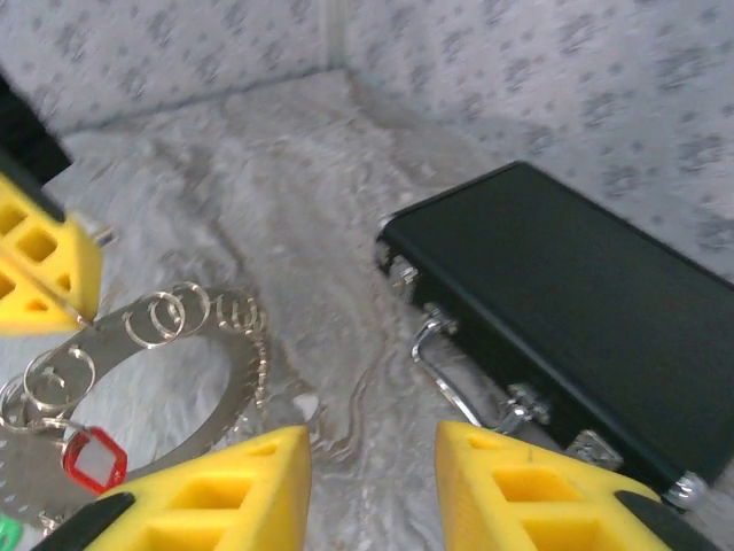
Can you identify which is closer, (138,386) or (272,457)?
(272,457)

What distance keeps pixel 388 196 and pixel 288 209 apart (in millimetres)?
119

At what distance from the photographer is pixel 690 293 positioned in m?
0.354

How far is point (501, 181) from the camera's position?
17.78 inches

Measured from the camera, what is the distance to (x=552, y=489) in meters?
0.071

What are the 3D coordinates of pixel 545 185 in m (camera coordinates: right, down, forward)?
(0.179, -0.092, 0.451)

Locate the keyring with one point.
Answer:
[219,413]

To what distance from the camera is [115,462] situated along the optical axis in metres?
0.205

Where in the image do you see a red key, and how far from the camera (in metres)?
[94, 456], 0.196 metres

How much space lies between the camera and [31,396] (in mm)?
169

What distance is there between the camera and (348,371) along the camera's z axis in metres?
0.364

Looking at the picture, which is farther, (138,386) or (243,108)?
(243,108)

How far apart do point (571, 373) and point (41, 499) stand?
298mm

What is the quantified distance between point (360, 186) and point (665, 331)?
1.158ft

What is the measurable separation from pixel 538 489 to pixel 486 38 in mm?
632

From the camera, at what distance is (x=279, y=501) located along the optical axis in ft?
0.228

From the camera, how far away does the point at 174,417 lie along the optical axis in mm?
329

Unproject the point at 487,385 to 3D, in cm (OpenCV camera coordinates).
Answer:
(9.6, 8.8, 36.1)

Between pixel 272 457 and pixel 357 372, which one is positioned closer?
pixel 272 457
